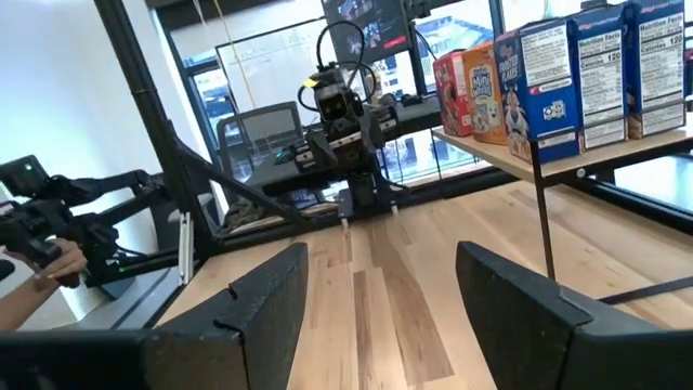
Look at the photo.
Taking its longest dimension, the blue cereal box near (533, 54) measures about five inches.
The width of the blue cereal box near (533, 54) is three inches.
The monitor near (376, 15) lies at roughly forty-seven inches from the camera.
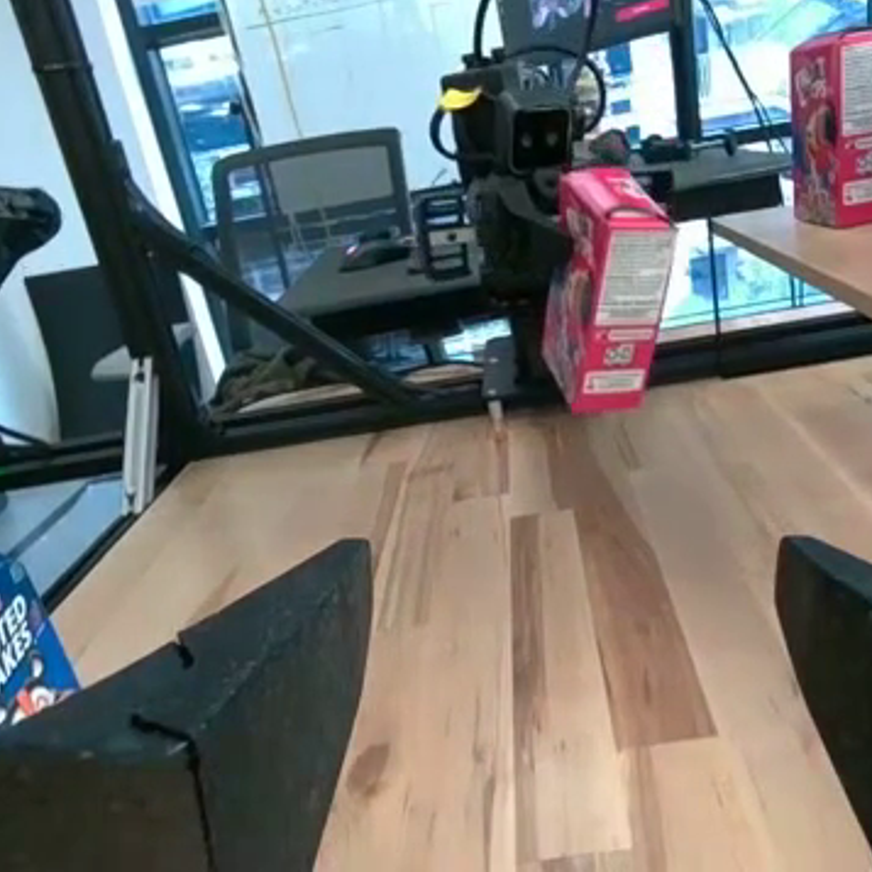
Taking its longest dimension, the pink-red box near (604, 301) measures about five inches.
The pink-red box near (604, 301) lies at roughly seventeen inches from the camera.
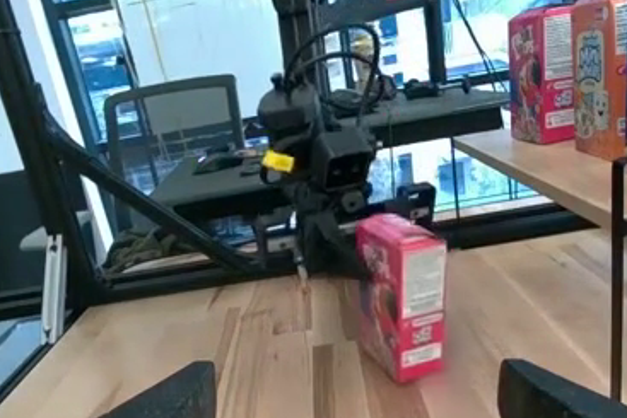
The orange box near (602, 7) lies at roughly sixteen inches from the camera.
